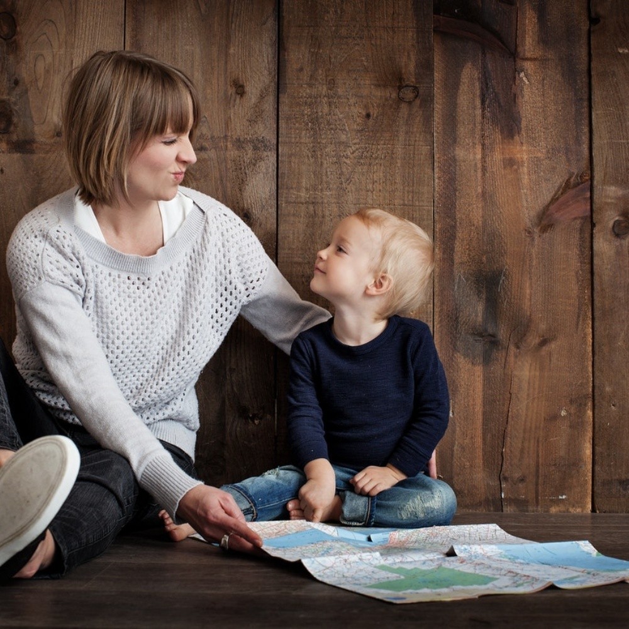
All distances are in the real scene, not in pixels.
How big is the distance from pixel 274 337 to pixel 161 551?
541 millimetres

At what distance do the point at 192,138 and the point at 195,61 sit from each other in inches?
10.5

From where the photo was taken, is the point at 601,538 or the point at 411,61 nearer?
the point at 601,538

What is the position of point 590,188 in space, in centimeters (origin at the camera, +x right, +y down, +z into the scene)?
(61, -28, 170)

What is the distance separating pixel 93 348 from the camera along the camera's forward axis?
137 centimetres

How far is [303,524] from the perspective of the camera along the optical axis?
4.52ft

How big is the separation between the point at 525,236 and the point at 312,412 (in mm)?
616

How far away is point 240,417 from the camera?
173 cm

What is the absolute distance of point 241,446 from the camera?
1.72 m

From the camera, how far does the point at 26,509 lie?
3.08 feet

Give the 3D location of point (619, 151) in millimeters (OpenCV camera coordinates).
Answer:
(672, -359, 1696)

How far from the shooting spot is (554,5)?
5.57ft

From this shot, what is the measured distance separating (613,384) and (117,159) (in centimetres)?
115

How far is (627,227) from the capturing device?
5.56ft

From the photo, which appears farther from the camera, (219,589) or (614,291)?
(614,291)

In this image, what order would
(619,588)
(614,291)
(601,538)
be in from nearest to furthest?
(619,588), (601,538), (614,291)

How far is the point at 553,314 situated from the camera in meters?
1.70

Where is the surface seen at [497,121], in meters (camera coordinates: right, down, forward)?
(0.40, -0.43, 1.70)

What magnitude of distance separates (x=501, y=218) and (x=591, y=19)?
48cm

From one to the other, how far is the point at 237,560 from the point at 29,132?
1057mm

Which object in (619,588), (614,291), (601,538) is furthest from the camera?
(614,291)

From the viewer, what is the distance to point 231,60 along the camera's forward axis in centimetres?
170

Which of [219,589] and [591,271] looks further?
[591,271]
